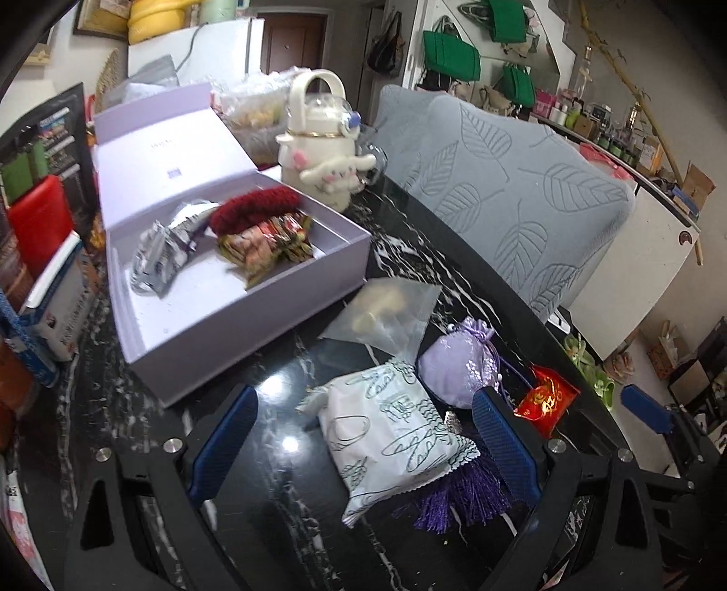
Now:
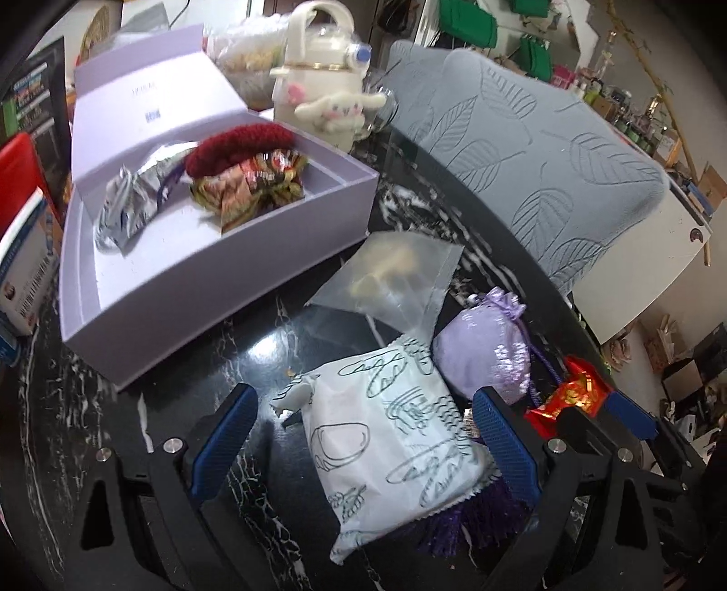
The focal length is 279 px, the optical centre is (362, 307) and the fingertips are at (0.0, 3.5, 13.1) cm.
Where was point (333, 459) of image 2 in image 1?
[343, 440]
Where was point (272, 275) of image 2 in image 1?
[290, 317]
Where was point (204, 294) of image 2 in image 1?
[240, 331]
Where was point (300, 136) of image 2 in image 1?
[305, 198]
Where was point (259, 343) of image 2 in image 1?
[282, 368]
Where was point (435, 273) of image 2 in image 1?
[418, 309]
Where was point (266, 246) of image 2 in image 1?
[286, 295]
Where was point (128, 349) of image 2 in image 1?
[178, 373]
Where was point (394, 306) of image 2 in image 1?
[386, 337]
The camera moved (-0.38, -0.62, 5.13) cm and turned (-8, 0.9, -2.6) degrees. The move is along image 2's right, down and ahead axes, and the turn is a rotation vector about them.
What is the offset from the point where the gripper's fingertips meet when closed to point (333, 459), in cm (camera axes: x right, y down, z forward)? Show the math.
Same point in image 1: (343, 440)
Lens distortion: significant, but it mostly cancels in the depth
Without the rotation = (343, 440) rotated by (8, -0.9, 2.6) degrees = (335, 394)
Parallax in y = 394 - 459 = -65 px
Pixels from centre = 394 - 307 = 87 px
Depth = (focal length * move down - pixels from centre * move ahead) / parallax = (279 * (-0.62) - 87 * 5.13) / (-65) = (-172.98 - 446.31) / (-65) = -619.29 / (-65) = 9.5 cm
Right of the camera ≈ -1.1 cm
Down from the camera ≈ 5.8 cm
Offset = (right, down, depth) - fingertips = (-1.1, 5.8, 9.5) - (0.0, 3.5, 13.1) = (-1.1, 2.3, -3.6) cm
Between the fingers? maybe
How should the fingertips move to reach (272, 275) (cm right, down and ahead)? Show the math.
Same point in image 1: (290, 317)
Lens distortion: too large to triangulate
Estimated depth ≈ 17.0 cm
Right of the camera ≈ -5.7 cm
Down from the camera ≈ -2.0 cm
Offset = (right, down, depth) - fingertips = (-5.7, -2.0, 17.0) - (0.0, 3.5, 13.1) = (-5.7, -5.5, 3.9) cm
Between the fingers? no
